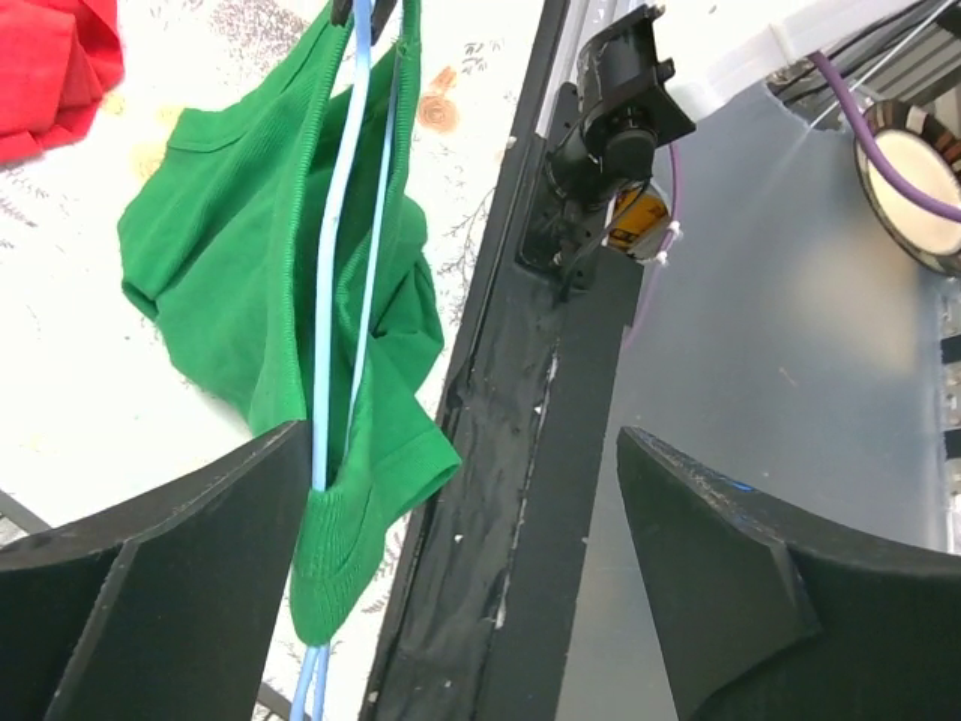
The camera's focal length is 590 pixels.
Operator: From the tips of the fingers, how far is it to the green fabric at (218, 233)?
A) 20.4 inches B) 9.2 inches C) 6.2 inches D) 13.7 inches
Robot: B
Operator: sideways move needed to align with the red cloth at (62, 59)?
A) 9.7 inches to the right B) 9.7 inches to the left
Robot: B
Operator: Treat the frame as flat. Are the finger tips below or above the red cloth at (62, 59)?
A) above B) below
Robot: B
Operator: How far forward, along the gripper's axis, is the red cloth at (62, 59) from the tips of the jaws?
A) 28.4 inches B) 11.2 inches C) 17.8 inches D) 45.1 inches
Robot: B
